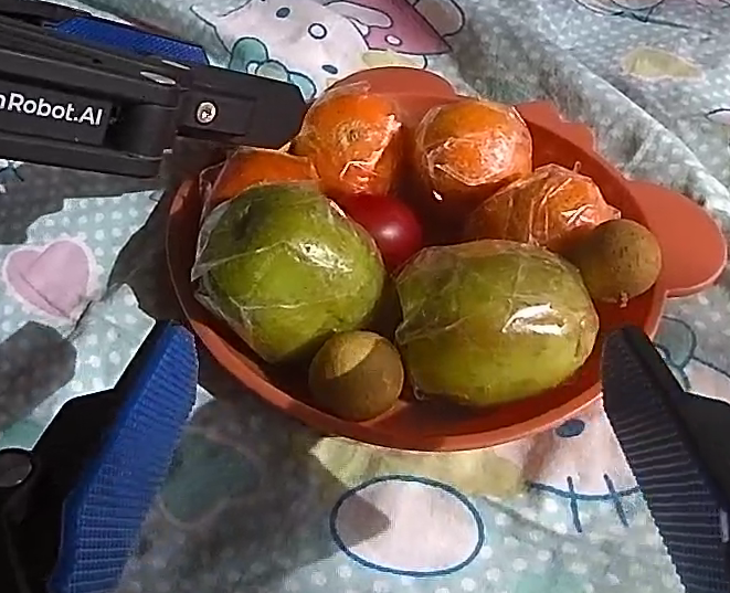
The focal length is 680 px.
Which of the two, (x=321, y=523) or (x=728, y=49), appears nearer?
(x=321, y=523)

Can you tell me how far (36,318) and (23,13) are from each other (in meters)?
0.096

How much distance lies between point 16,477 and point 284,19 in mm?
242

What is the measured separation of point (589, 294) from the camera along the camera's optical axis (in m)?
0.161

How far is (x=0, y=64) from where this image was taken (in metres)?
0.096

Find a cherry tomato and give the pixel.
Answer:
[388,223]

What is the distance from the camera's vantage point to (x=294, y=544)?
6.41 inches

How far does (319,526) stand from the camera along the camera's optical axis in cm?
16.5

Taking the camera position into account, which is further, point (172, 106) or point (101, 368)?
point (101, 368)

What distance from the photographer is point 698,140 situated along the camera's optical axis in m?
0.226

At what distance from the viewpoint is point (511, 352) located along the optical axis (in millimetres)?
154

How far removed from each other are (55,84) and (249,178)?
91 mm

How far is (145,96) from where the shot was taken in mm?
116

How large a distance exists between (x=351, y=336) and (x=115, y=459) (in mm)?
84

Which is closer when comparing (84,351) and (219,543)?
(219,543)

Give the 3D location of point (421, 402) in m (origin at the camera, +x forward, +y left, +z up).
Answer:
(0.170, -0.014, -0.027)

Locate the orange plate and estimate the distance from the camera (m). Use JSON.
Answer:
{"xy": [680, 244], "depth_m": 0.179}

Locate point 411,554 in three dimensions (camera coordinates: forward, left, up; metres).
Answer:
(0.159, -0.011, -0.065)

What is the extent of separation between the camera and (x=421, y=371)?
0.164 m
